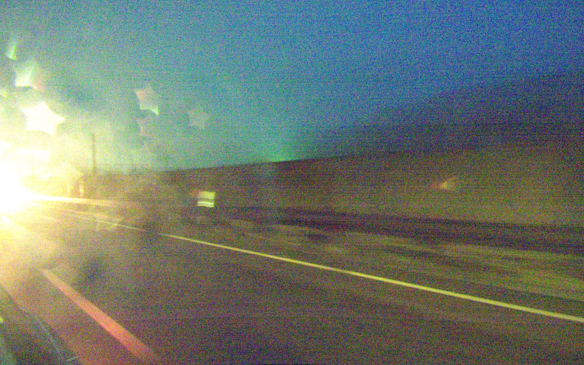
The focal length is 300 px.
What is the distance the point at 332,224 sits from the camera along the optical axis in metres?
7.08

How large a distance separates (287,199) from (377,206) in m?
2.85

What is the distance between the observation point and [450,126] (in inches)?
238

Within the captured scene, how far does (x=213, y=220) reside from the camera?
453 inches

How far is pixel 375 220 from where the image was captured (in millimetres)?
6952

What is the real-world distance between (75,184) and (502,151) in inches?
1108

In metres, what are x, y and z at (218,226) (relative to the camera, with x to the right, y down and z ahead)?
(-2.34, 1.49, 10.35)

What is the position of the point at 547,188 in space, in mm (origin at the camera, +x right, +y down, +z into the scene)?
(4410, 114, 5153)

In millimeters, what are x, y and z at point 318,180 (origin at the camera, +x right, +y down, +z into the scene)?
(844, -19, 8239)

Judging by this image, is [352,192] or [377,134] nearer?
[377,134]

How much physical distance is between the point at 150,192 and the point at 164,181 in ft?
5.29

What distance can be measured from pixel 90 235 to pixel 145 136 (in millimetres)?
8281

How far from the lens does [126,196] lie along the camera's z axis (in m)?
17.2

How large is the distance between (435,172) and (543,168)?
171 cm

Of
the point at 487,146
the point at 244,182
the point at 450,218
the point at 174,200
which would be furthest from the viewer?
the point at 174,200

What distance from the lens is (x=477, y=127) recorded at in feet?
19.0

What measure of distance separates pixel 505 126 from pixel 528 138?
0.42 meters

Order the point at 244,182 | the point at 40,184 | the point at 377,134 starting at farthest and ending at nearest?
the point at 40,184 → the point at 244,182 → the point at 377,134

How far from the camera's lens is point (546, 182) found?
5.15 m

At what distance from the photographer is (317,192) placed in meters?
8.27

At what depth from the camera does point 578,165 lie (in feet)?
16.0

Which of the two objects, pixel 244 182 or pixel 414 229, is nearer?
pixel 414 229

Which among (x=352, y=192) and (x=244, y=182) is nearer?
(x=352, y=192)
